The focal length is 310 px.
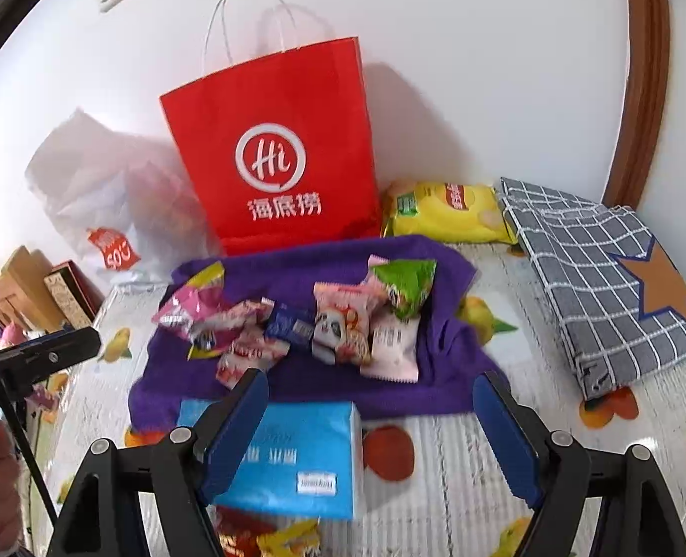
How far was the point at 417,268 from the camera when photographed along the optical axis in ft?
0.984

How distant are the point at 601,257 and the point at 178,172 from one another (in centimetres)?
64.6

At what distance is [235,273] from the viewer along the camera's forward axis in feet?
1.335

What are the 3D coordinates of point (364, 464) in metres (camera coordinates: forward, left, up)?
(0.225, -0.015, -0.156)

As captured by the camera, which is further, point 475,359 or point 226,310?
point 226,310

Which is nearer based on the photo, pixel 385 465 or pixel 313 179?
pixel 385 465

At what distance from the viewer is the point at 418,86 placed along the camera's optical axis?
35.7cm

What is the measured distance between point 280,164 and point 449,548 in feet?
1.323

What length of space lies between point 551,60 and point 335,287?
0.455 meters

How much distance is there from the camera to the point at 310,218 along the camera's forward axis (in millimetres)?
375

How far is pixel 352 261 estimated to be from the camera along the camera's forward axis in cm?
38.4

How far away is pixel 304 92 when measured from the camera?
0.869ft

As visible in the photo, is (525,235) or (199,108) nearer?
(199,108)

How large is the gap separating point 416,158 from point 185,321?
0.384 meters

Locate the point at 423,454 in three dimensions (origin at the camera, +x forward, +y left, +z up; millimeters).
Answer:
(221, -65, -147)

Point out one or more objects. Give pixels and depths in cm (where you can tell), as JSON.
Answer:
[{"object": "white plastic bag", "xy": [109, 203]}, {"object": "yellow chip bag", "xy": [444, 213], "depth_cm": 39.0}, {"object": "red paper bag", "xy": [274, 153], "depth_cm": 31.8}, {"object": "blue tissue pack", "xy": [289, 457], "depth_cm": 18.4}, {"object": "table", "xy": [464, 512], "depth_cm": 17.6}, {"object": "purple cloth", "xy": [314, 393], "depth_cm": 27.7}]

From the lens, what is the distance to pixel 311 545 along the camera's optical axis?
0.529 ft

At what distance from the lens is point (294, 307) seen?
33.9 cm
